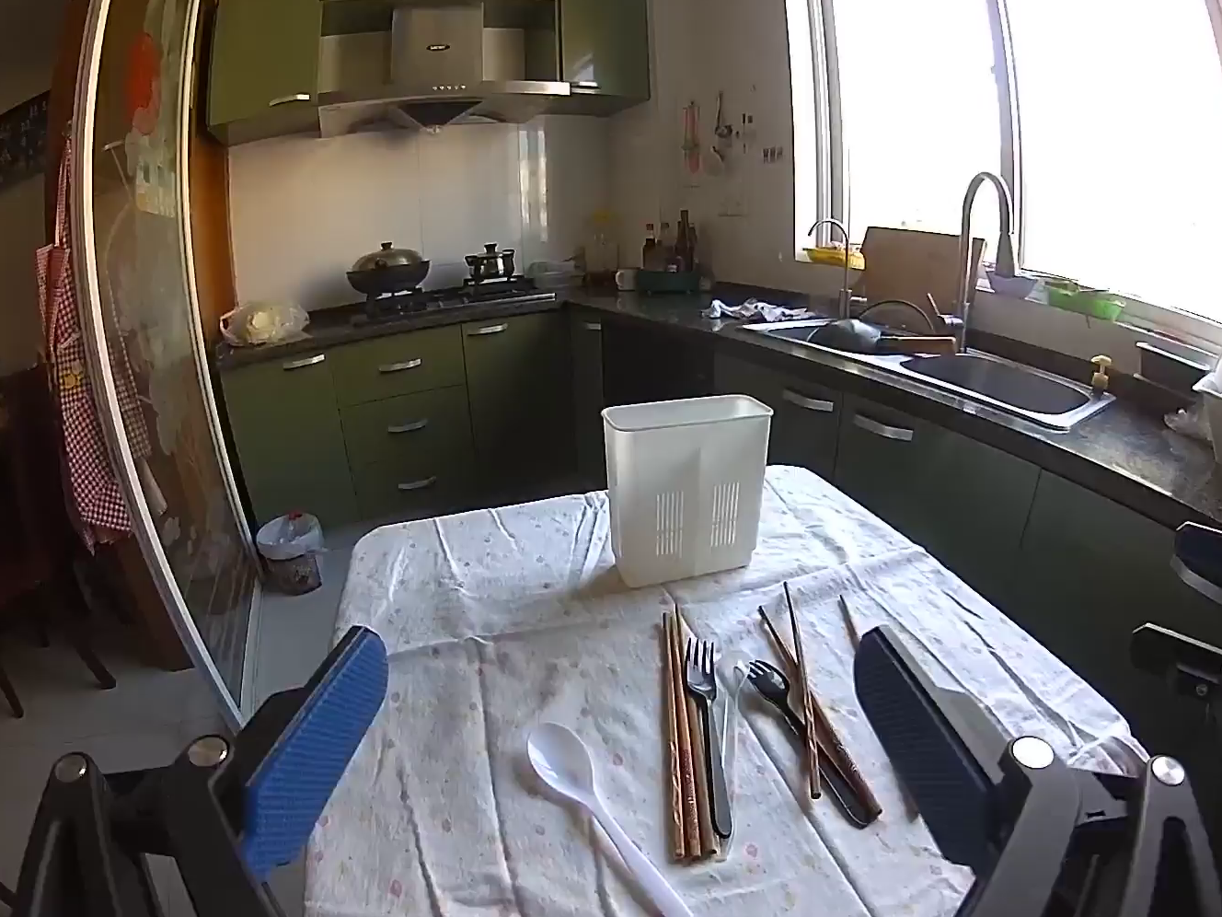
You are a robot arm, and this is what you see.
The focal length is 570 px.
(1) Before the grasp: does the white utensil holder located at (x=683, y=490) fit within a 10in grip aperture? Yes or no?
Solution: yes
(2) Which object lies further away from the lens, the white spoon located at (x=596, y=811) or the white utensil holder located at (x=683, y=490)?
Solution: the white utensil holder
